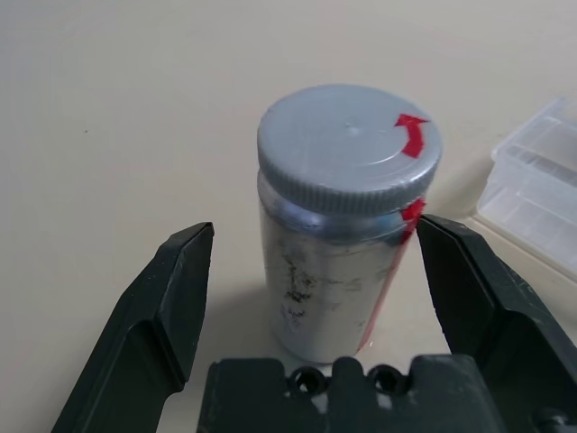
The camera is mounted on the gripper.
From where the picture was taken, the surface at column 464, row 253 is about 93 mm away.
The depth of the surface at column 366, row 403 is 56 mm.
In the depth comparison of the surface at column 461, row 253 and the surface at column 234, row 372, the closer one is the surface at column 234, row 372.
